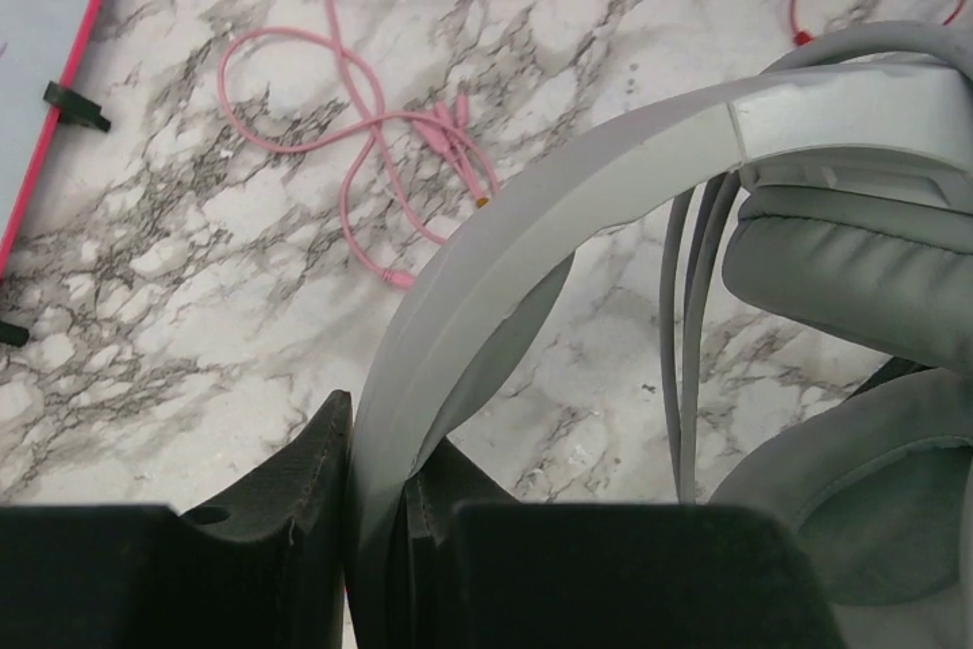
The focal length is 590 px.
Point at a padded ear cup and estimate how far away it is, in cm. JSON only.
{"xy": [850, 262], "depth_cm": 10.3}
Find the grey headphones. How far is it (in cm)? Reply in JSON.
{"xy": [842, 141], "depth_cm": 8.4}
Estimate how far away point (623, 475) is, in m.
0.388
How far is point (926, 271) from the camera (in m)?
0.096
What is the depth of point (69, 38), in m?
0.371
